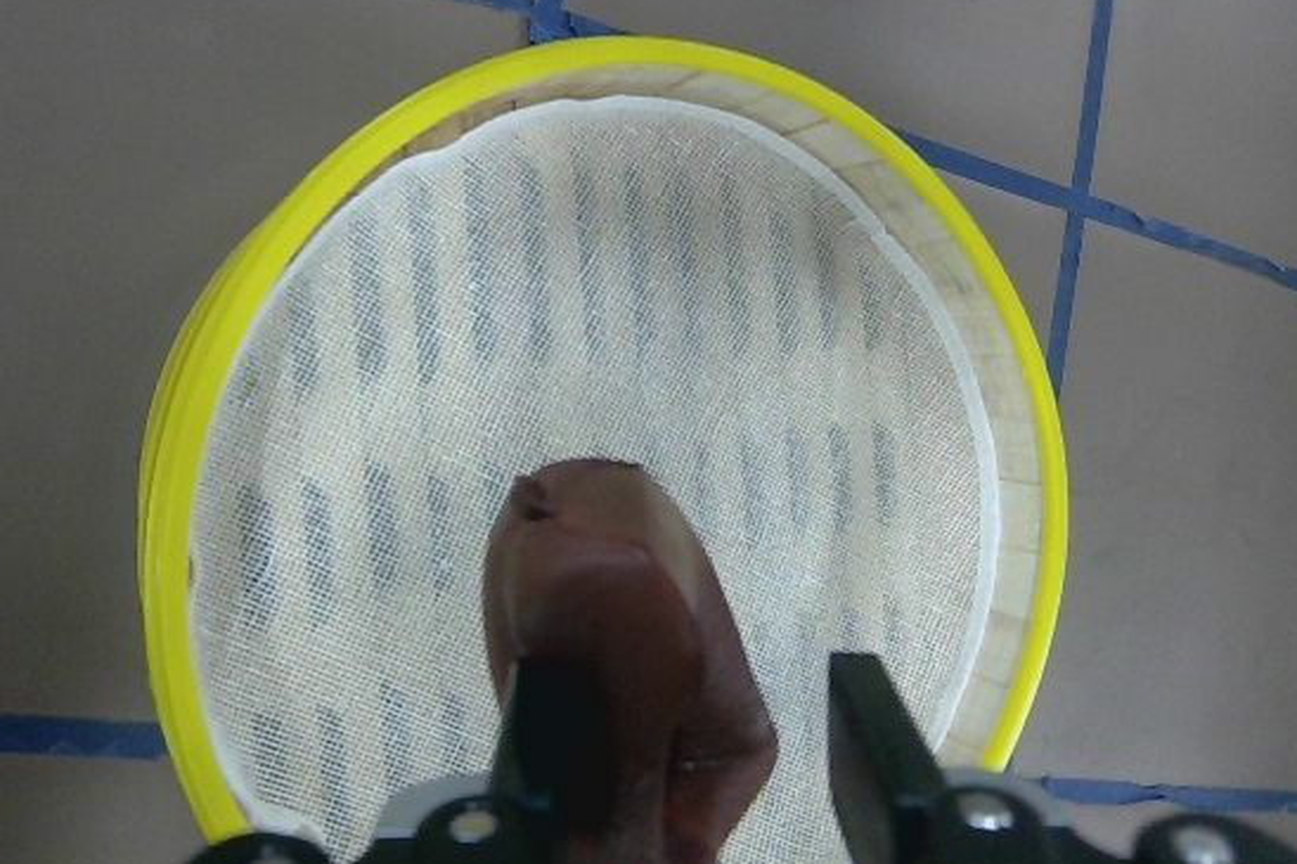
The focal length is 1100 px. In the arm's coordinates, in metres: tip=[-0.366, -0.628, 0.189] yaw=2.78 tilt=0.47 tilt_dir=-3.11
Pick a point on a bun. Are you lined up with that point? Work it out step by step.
Bun: at (621, 626)
Spot straight below the gripper: (697, 726)
Offset right in the picture: about -0.016 m
Offset up in the picture: about 0.017 m
Picture right, in the arm's axes = (cos(yaw), sin(yaw)) = (cos(2.78), sin(2.78)) = (-0.935, 0.354)
Picture up, in the arm's axes = (-sin(yaw), cos(yaw)) = (-0.354, -0.935)
Move = offset right * picture right + offset up * picture up = -0.016 * (-0.935, 0.354) + 0.017 * (-0.354, -0.935) = (0.009, -0.022) m
Target = tip + move = (-0.366, -0.628) + (0.009, -0.022) = (-0.357, -0.650) m
Distance to move = sqrt(0.009^2 + (-0.022)^2) = 0.024 m
Lined up (within 0.02 m)? 0.024 >= 0.02, so no
